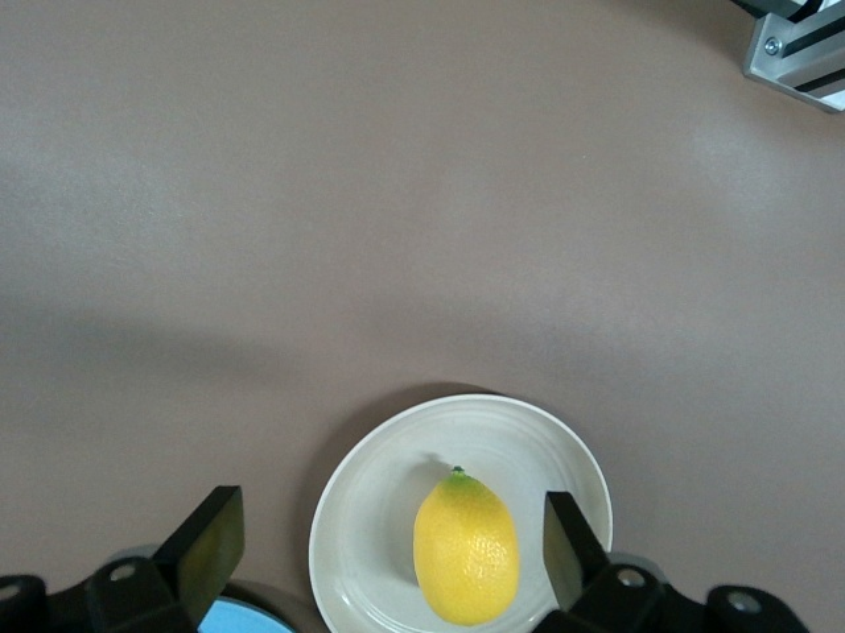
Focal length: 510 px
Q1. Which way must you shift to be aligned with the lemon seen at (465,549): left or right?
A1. right

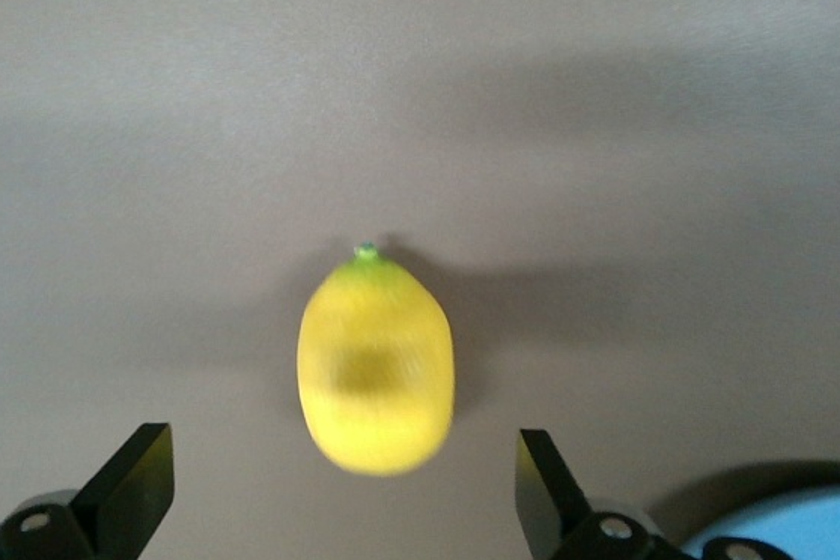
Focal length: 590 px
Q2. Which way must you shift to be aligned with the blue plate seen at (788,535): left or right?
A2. right

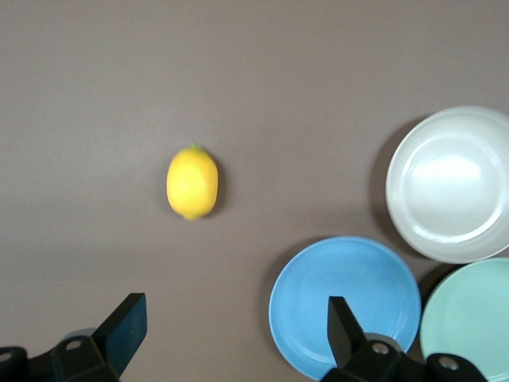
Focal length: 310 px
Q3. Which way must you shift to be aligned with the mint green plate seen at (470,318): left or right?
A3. right

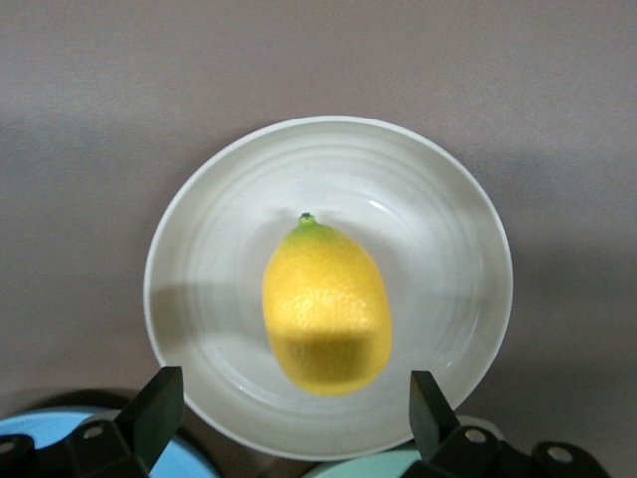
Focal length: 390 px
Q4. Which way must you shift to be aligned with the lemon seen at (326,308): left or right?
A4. right

